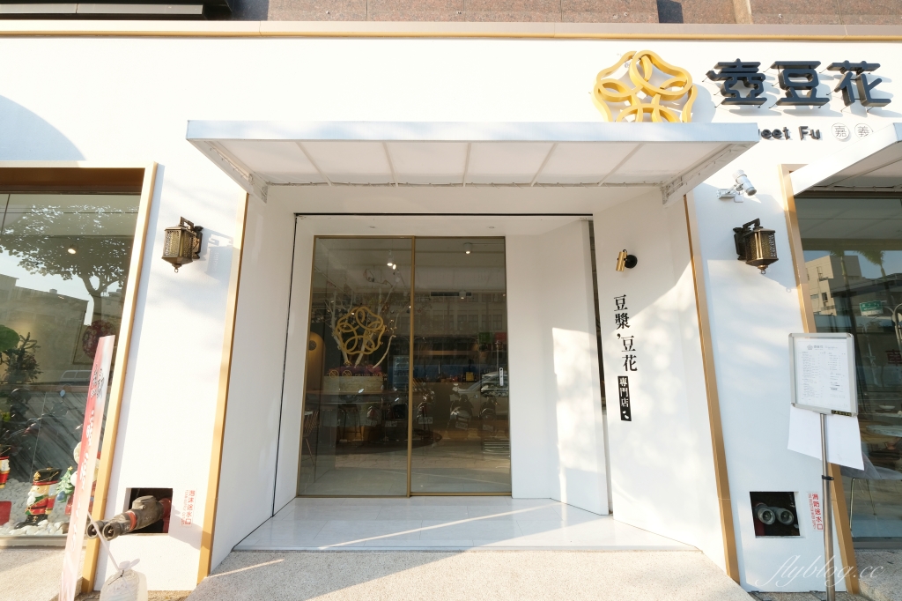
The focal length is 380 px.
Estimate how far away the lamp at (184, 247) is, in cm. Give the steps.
Edge pixels: (181, 216), (181, 266)
Real size ≈ 35.6 cm
Size in pixels = 266 − 216 = 50 px
Distance from the camera = focal length × real size ÷ size in pixels = 380 × 35.6 ÷ 50 = 270.6 cm
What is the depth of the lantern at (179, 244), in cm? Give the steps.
Edge pixels: (181, 216), (181, 266)
Real size ≈ 35.6 cm
Size in pixels = 266 − 216 = 50 px
Distance from the camera = focal length × real size ÷ size in pixels = 380 × 35.6 ÷ 50 = 270.6 cm
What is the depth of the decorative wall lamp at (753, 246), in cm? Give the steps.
Edge pixels: (759, 218), (759, 269)
Real size ≈ 36.3 cm
Size in pixels = 269 − 218 = 51 px
Distance from the camera = focal length × real size ÷ size in pixels = 380 × 36.3 ÷ 51 = 270.5 cm
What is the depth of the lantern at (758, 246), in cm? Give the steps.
Edge pixels: (759, 218), (759, 269)
Real size ≈ 36.6 cm
Size in pixels = 269 − 218 = 51 px
Distance from the camera = focal length × real size ÷ size in pixels = 380 × 36.6 ÷ 51 = 272.7 cm
